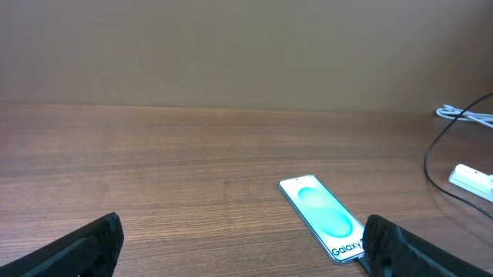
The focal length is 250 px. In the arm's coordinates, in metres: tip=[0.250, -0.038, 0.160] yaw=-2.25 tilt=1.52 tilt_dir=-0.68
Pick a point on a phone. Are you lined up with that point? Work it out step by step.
Phone: pixel (336, 229)
Going straight down, the gripper lands: below the image
Error right in the image ≈ 0.133 m
Error up in the image ≈ 0.154 m
Image right, in the arm's axes = (cos(yaw), sin(yaw)) = (cos(-2.25), sin(-2.25)) = (-0.628, -0.778)
Image up, in the arm's axes = (-sin(yaw), cos(yaw)) = (0.778, -0.628)
Move = error right × image right + error up × image up = 0.133 × (-0.628, -0.778) + 0.154 × (0.778, -0.628) = (0.036, -0.200) m
Target = tip + move = (0.250, -0.038) + (0.036, -0.200) = (0.286, -0.238) m
Distance to move = √(0.036² + (-0.200)²) = 0.203 m
Lined up (within 0.02 m)? 0.203 ≥ 0.02, so no
